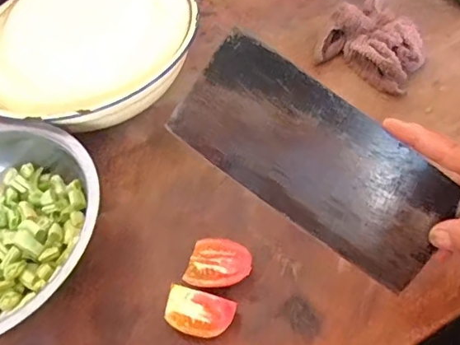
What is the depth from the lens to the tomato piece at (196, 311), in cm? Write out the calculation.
Edges: (166, 303), (232, 323)
True size parallel to the image plane ≈ 5.6 cm
Size in the image = √((232 - 166)² + (323 - 303)²) = 69 px
Focal length ≈ 500 px
Depth = focal length × true size / size in the image = 500 × 5.6 / 69 = 40.6 cm
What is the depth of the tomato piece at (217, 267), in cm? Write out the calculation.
Edges: (186, 267), (252, 267)
True size parallel to the image plane ≈ 5.8 cm
Size in the image = 252 - 186 = 66 px
Depth = focal length × true size / size in the image = 500 × 5.8 / 66 = 43.9 cm
